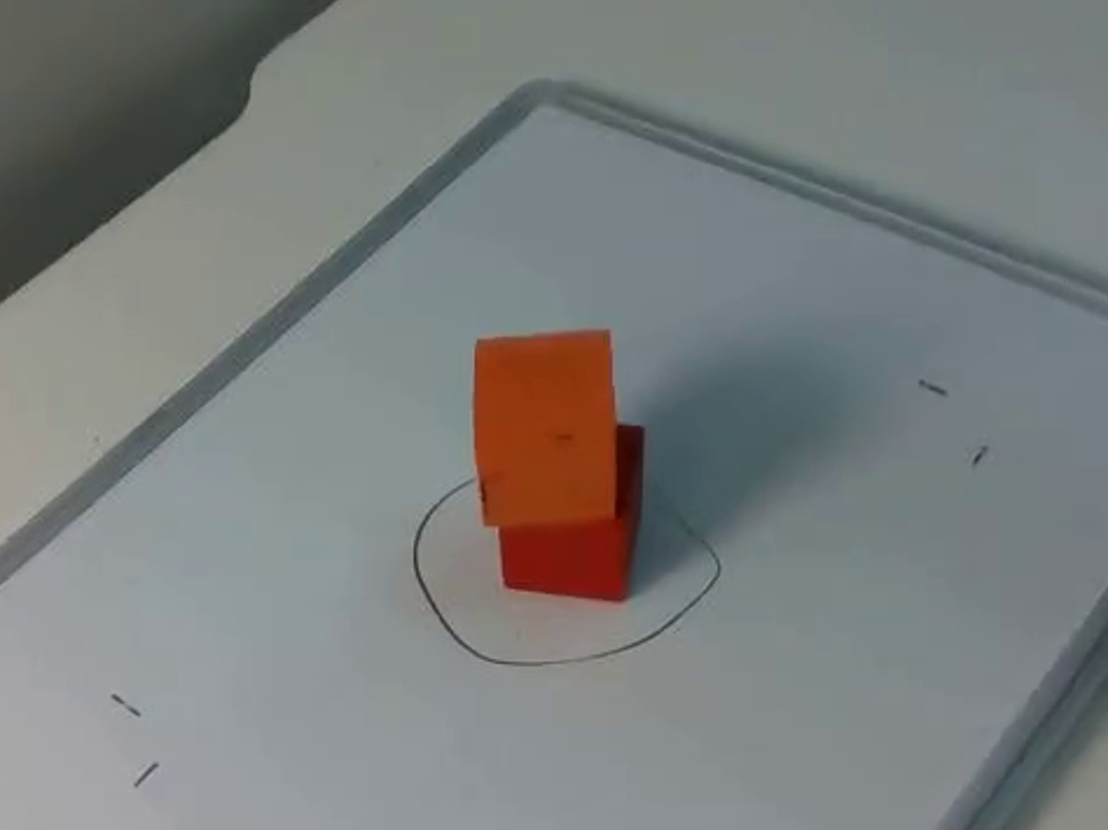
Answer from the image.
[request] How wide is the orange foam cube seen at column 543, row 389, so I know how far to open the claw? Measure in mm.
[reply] 48
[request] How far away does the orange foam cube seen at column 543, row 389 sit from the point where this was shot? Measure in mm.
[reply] 504
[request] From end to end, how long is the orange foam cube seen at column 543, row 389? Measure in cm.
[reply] 6.8
